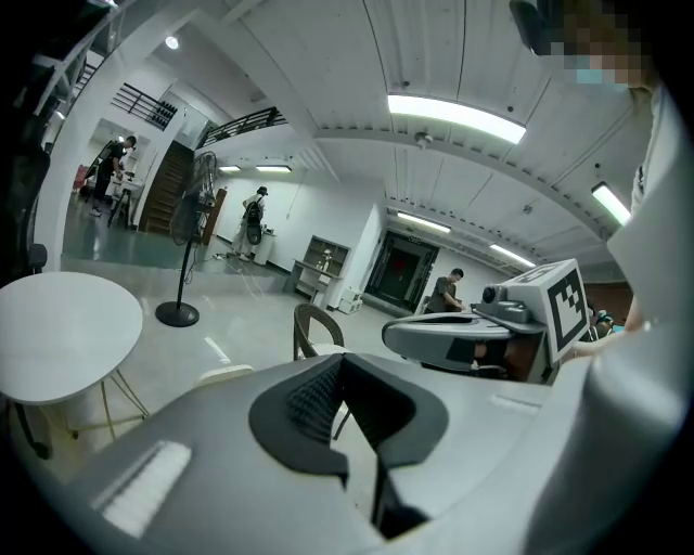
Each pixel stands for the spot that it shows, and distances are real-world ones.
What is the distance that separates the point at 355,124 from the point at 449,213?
8.465 feet

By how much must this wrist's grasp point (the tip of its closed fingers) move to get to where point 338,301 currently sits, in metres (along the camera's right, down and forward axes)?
(-0.141, 0.533, 3.143)

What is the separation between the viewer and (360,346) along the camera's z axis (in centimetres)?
213.3

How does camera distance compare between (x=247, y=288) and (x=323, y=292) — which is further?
(x=323, y=292)

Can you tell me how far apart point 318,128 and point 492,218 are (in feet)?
11.33

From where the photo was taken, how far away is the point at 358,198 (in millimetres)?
3101

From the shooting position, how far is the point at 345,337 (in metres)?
2.23

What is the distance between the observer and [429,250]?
4.66 m

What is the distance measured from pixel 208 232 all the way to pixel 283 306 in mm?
2248

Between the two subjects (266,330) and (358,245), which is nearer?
(266,330)

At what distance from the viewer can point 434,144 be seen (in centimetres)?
151.0

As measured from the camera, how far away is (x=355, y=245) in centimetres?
305.6

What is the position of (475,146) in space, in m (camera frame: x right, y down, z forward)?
(1.507, -1.465, 1.304)

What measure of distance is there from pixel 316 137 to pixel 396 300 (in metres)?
4.54

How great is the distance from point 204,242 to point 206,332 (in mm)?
2542

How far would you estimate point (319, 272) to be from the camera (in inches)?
112.73

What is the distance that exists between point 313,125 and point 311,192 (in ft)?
5.07

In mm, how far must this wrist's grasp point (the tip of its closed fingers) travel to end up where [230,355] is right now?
1393

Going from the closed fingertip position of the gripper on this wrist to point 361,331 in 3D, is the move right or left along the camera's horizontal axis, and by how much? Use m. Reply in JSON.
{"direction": "right", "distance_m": 0.270}

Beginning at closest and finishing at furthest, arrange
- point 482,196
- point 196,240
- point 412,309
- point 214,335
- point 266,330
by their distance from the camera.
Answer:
1. point 214,335
2. point 266,330
3. point 482,196
4. point 196,240
5. point 412,309

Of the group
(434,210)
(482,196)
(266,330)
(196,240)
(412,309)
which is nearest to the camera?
(266,330)

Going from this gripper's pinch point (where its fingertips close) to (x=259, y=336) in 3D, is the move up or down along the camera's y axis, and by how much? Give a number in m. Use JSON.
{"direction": "down", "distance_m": 0.572}

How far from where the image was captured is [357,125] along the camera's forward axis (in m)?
1.76

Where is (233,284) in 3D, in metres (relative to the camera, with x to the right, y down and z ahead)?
(-1.529, 0.161, 1.984)

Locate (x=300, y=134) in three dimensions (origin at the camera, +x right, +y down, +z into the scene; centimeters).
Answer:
(-66.9, -208.0, 198.3)

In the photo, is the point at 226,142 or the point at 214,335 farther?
the point at 226,142

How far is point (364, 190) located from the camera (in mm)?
3079
